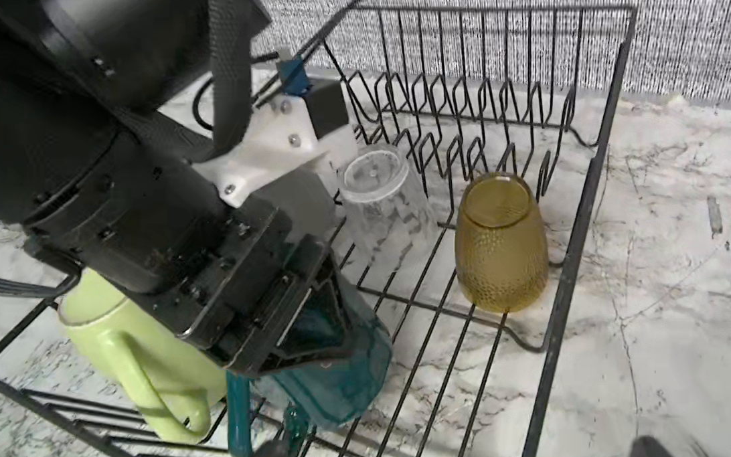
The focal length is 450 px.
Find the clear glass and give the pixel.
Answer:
[384,204]

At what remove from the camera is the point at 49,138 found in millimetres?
166

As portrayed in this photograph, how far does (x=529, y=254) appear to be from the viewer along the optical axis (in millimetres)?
298

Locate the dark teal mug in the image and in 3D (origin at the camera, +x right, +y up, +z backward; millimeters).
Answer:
[339,379], at (-12, -80, -266)

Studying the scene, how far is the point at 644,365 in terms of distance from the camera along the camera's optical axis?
294mm

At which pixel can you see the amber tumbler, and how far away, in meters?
(503, 243), 0.289 meters

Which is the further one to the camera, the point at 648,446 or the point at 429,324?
the point at 429,324

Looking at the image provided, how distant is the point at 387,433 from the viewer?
33.0cm

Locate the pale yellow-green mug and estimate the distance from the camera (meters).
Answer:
(138, 352), 0.314 meters

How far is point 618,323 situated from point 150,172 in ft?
1.04

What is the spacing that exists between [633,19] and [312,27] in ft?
1.58

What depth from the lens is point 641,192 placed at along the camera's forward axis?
0.39 metres

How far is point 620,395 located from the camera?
0.949ft

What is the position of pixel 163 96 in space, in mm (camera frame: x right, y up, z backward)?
(-63, 40, -162)

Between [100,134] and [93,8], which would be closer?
[93,8]

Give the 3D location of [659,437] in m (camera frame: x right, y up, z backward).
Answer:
(0.192, -0.128, -0.265)

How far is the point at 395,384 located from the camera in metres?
0.35

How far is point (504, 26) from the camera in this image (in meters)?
0.50

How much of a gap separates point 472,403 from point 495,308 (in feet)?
0.22

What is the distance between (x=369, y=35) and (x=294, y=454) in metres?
0.50

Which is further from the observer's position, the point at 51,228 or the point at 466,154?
the point at 466,154
